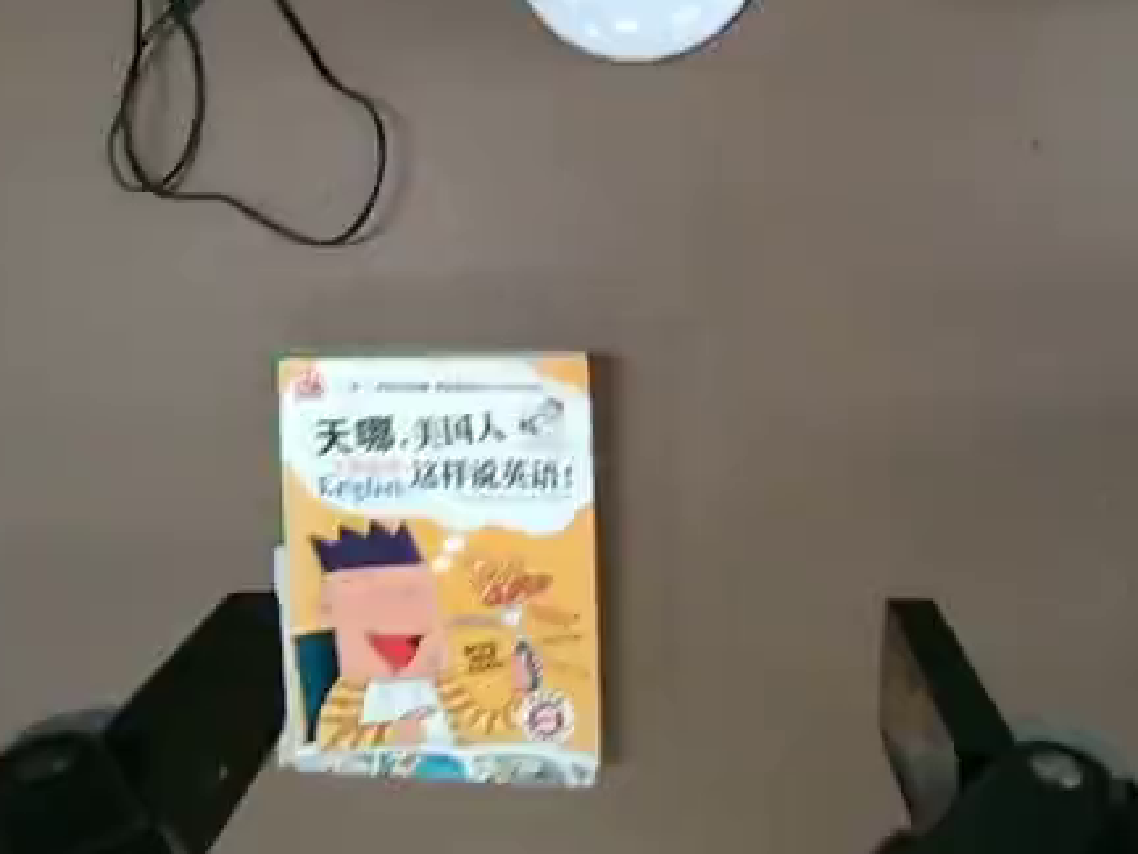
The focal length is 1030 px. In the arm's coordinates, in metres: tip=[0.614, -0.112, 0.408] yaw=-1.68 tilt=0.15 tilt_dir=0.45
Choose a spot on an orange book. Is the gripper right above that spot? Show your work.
Orange book: at (433, 560)
Going straight down, the gripper lands at: (698, 369)
Offset right in the picture ≈ -0.146 m
Offset up in the picture ≈ -0.105 m
Picture right, in the arm's axes = (cos(yaw), sin(yaw)) = (cos(-1.68), sin(-1.68)) = (-0.109, -0.994)
Picture up, in the arm's axes = (-sin(yaw), cos(yaw)) = (0.994, -0.109)
Move = offset right × picture right + offset up × picture up = -0.146 × (-0.109, -0.994) + (-0.105) × (0.994, -0.109) = (-0.088, 0.157) m
Target = tip + move = (0.614, -0.112) + (-0.088, 0.157) = (0.526, 0.045) m
Length of the move = √((-0.088)² + 0.157²) = 0.180 m
Lined up (within 0.02 m)? 0.180 ≥ 0.02, so no
